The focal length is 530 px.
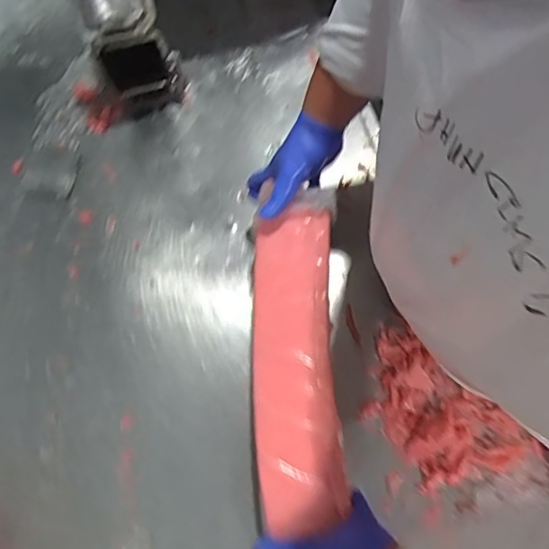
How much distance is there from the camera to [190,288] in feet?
2.360

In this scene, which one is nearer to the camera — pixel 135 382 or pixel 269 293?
pixel 269 293

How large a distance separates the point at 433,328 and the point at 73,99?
0.692 m

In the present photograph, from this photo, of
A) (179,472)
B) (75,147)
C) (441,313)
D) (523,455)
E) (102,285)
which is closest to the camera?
(441,313)

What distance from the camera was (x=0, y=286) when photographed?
0.739 meters

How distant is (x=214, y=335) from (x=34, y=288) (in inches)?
10.33

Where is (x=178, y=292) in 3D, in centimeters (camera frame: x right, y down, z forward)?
(-12.9, 2.3, 71.8)

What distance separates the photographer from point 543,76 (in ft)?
0.719

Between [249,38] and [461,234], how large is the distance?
0.680 metres

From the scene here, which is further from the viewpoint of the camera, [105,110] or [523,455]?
[105,110]

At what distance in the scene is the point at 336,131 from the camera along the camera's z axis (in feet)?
1.976

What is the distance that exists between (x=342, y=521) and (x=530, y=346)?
1.021ft

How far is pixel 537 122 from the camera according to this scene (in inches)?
9.25

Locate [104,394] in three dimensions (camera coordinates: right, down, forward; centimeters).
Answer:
(-21.1, 14.9, 67.4)

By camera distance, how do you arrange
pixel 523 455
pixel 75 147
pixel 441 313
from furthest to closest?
pixel 75 147, pixel 523 455, pixel 441 313

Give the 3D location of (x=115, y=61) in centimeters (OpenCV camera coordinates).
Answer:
(-22.9, -30.7, 74.7)

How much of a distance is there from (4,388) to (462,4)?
2.236 ft

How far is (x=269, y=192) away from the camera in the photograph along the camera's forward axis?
0.617m

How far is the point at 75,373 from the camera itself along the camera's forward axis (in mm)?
687

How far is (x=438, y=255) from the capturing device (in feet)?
1.168

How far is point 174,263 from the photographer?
73.2 cm

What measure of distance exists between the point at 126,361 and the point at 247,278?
0.615 feet

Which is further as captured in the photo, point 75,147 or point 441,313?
point 75,147
